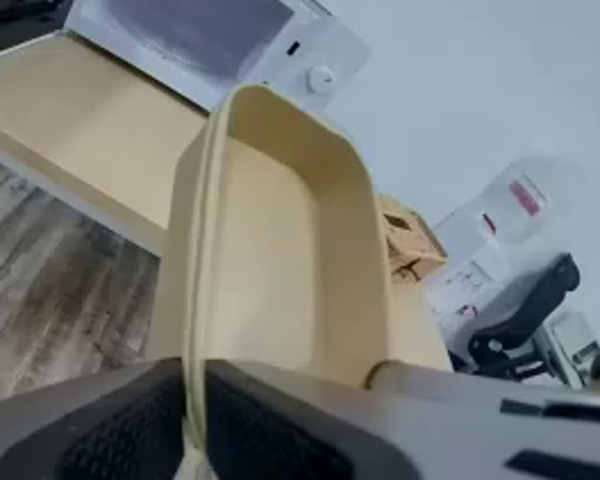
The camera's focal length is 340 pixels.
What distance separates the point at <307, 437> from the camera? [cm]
7.5 cm
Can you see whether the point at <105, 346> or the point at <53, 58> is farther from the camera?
the point at <105, 346>
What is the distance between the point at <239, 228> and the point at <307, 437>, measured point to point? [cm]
10.8 cm
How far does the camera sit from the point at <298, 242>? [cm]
19.5 cm
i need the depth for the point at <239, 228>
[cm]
16.5 cm
